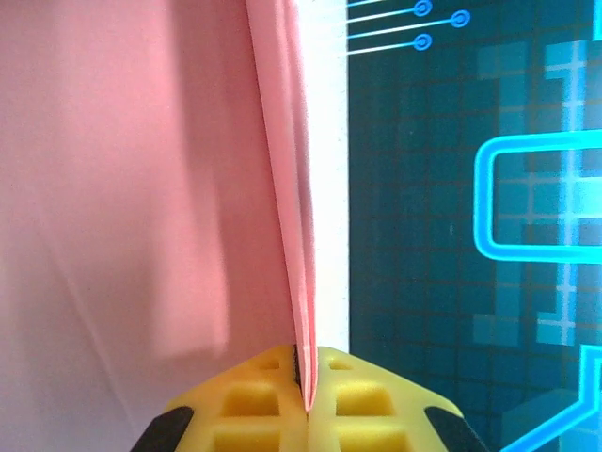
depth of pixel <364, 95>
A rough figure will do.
43 centimeters, roughly.
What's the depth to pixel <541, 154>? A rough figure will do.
38 centimeters.
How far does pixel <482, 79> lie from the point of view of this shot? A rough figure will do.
39 centimeters.
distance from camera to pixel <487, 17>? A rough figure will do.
Roughly 38 centimeters from the viewpoint.
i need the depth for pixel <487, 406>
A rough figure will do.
That's 42 centimeters.
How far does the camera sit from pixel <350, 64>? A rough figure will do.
About 43 centimeters.
